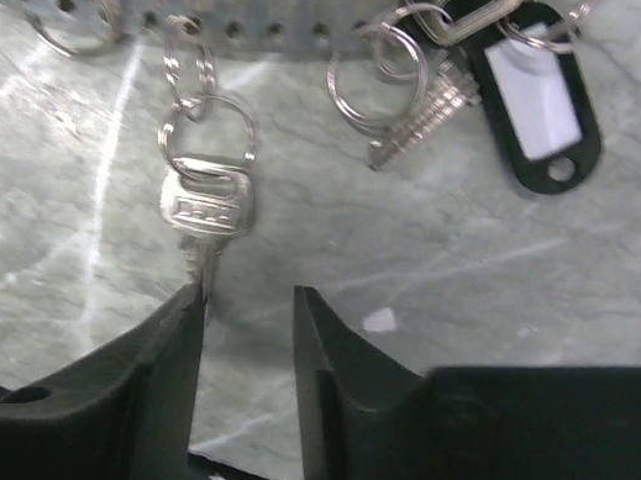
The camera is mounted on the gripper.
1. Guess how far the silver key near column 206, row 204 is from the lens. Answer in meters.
0.141 m
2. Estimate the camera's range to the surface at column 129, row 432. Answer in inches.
2.6 in
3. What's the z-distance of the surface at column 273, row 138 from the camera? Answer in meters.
0.136 m
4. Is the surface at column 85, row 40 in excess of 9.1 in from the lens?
no
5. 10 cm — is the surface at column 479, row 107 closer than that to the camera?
no
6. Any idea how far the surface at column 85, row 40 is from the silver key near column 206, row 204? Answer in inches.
2.0 in
